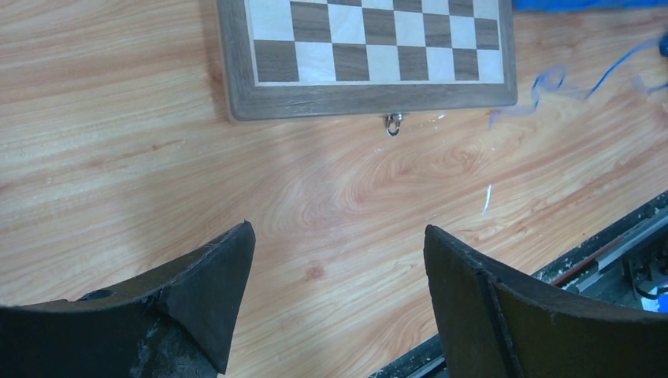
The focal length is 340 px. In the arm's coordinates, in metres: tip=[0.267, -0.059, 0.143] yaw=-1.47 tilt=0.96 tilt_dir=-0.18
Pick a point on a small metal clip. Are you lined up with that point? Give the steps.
Small metal clip: at (393, 118)
Where the gripper would land if lowered vertically: (273, 215)
Gap right in the image ≈ 0.107 m
Gap up in the image ≈ 0.089 m
Image right, in the arm's axes = (cos(yaw), sin(yaw)) = (cos(-1.47), sin(-1.47)) = (0.101, -0.995)
Image up, in the arm's axes = (-sin(yaw), cos(yaw)) = (0.995, 0.101)
Move = gap right × image right + gap up × image up = 0.107 × (0.101, -0.995) + 0.089 × (0.995, 0.101) = (0.099, -0.097) m
New position = tip + move = (0.267, -0.059) + (0.099, -0.097) = (0.366, -0.156) m
Length of the move = √(0.099² + (-0.097)²) = 0.139 m
Lined up (within 0.02 m)? 0.139 ≥ 0.02, so no
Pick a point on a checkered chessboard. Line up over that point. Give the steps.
Checkered chessboard: at (328, 42)
Where the gripper would land if lowered vertically: (273, 215)
Gap right in the image ≈ 0.035 m
Gap up in the image ≈ 0.136 m
Image right, in the arm's axes = (cos(yaw), sin(yaw)) = (cos(-1.47), sin(-1.47)) = (0.101, -0.995)
Image up, in the arm's axes = (-sin(yaw), cos(yaw)) = (0.995, 0.101)
Move = gap right × image right + gap up × image up = 0.035 × (0.101, -0.995) + 0.136 × (0.995, 0.101) = (0.139, -0.021) m
New position = tip + move = (0.267, -0.059) + (0.139, -0.021) = (0.406, -0.080) m
Length of the move = √(0.139² + (-0.021)²) = 0.141 m
Lined up already (within 0.02 m)? 0.141 ≥ 0.02, so no
